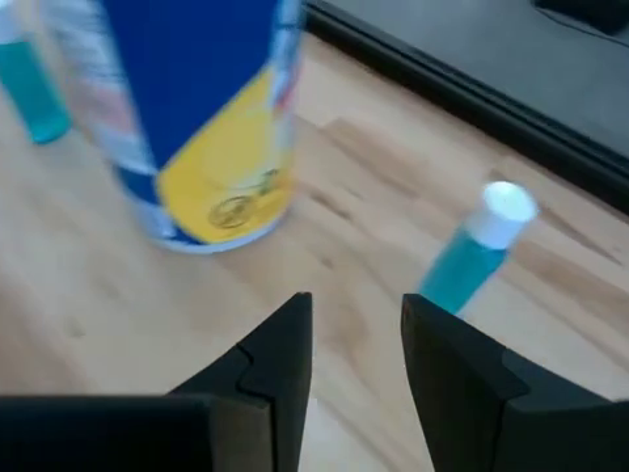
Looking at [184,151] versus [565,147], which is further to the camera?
[565,147]

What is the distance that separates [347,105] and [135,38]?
223 mm

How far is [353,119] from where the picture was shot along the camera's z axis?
33.7 cm

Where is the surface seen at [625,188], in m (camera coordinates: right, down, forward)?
(0.214, -0.033, 0.290)

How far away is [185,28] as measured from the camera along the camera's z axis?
0.147 m

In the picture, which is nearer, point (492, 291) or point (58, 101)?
point (492, 291)

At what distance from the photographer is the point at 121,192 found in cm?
28.0

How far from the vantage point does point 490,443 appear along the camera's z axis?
0.061 metres

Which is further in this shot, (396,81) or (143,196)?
(396,81)

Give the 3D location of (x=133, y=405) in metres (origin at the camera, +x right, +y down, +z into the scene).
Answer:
(-0.015, 0.014, 0.036)

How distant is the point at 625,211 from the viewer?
0.297 meters

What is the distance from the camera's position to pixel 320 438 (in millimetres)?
201

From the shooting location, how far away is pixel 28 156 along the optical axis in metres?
0.292

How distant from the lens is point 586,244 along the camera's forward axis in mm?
281

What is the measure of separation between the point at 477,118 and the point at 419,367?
0.975 feet

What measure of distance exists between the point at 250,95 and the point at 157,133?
42mm

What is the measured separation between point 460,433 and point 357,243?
200 mm
